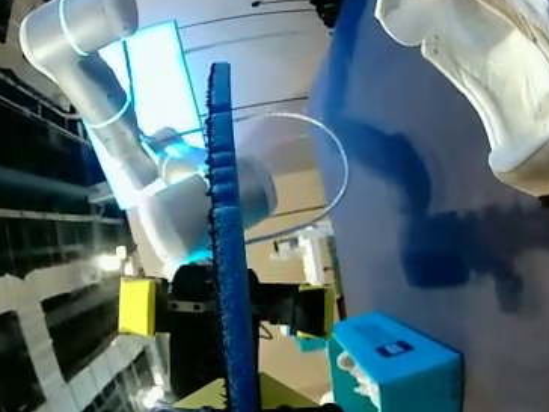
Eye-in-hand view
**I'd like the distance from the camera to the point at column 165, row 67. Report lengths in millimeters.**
1509

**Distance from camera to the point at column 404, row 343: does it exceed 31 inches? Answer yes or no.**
No

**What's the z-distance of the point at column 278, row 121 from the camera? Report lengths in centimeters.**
221.8

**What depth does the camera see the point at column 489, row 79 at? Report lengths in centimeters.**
19.4

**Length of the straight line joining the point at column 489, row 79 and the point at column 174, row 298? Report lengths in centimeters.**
29.1

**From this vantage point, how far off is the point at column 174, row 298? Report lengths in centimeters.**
20.7

